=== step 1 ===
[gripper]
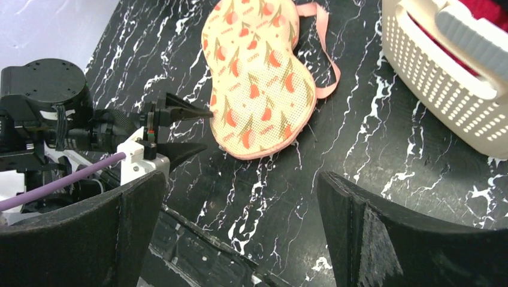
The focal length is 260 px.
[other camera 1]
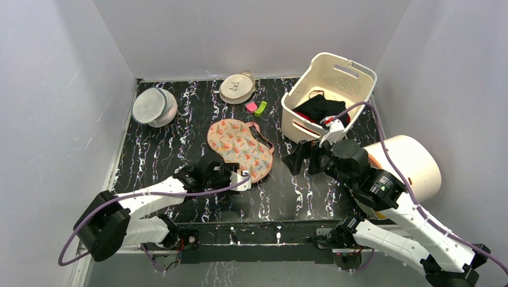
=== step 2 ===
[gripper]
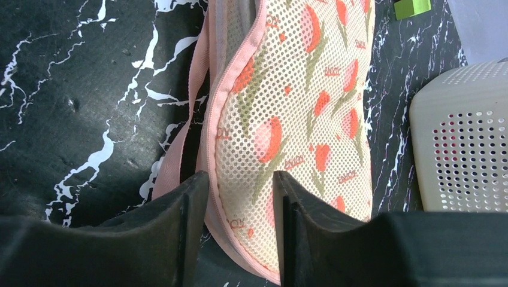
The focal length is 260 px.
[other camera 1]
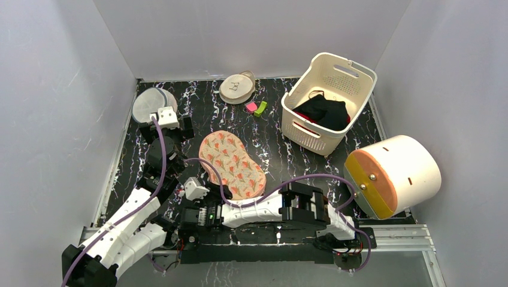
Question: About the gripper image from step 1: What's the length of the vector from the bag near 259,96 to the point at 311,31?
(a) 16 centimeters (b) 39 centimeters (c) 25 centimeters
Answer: (a) 16 centimeters

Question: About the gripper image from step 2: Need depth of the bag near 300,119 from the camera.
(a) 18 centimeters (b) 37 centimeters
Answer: (a) 18 centimeters

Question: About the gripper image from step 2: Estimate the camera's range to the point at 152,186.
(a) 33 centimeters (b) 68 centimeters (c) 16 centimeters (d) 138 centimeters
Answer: (c) 16 centimeters

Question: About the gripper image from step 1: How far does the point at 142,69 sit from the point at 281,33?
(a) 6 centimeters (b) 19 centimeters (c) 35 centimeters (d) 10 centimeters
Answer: (c) 35 centimeters

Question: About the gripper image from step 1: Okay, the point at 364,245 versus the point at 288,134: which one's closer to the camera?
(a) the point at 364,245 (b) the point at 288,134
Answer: (a) the point at 364,245

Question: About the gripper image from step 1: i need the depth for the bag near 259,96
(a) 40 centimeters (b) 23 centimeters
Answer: (a) 40 centimeters

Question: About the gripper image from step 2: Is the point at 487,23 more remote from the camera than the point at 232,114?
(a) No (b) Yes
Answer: (b) Yes

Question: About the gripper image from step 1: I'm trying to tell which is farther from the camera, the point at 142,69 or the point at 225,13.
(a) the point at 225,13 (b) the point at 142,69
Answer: (b) the point at 142,69

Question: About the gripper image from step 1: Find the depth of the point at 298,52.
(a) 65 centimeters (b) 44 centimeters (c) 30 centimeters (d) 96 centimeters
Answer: (b) 44 centimeters

